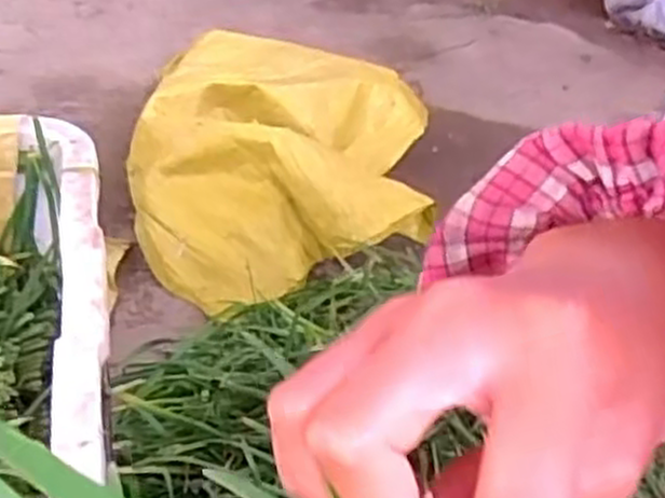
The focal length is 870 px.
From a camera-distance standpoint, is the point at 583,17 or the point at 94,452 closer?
the point at 94,452

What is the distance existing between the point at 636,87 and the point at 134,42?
1083 mm

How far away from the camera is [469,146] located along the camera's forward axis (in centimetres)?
156.2

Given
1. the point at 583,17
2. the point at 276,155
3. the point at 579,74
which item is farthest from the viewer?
the point at 583,17

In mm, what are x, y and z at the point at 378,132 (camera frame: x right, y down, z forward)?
(72, -184, 1368)

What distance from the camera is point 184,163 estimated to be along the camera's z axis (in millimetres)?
1158

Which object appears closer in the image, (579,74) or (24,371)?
(24,371)

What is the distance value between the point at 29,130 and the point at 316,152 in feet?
1.677

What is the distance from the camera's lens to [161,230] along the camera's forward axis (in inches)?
44.55

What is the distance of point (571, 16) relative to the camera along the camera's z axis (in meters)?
2.125

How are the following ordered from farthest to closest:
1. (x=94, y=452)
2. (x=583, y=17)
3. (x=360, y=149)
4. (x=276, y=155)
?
(x=583, y=17), (x=360, y=149), (x=276, y=155), (x=94, y=452)

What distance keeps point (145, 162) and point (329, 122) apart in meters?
0.299

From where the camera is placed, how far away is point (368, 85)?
1.362 metres

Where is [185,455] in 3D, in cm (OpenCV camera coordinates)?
(-13.1, 18.4, 76.7)

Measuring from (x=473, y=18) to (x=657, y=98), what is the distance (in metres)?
0.452

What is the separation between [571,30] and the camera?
2032 mm

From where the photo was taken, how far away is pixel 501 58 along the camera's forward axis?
6.082 feet

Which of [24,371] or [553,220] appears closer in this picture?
[553,220]

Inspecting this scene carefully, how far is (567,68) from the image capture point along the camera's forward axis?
6.212 feet

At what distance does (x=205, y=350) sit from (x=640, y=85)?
1.346 meters

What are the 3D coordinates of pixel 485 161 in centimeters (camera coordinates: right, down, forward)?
(27.6, -15.9, 157.6)

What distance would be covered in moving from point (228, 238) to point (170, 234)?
0.251ft

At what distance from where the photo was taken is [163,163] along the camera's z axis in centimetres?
115.7
